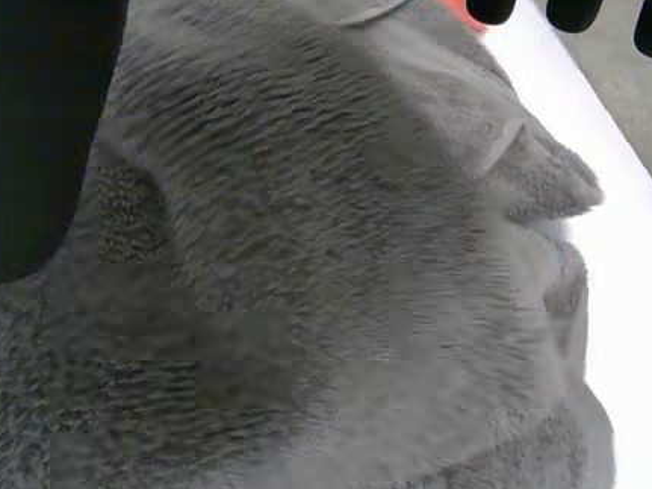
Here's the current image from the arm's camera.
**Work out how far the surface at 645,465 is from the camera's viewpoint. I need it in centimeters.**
28.0 cm, roughly.

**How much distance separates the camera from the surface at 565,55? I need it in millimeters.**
The camera is 657 mm from the surface at 565,55.

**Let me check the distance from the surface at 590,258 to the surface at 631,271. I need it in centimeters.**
Looks like 5.8 cm.

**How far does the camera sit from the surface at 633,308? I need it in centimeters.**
37.4 cm.

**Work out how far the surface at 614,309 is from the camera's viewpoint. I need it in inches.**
Around 13.9 in.

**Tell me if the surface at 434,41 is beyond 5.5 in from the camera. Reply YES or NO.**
YES

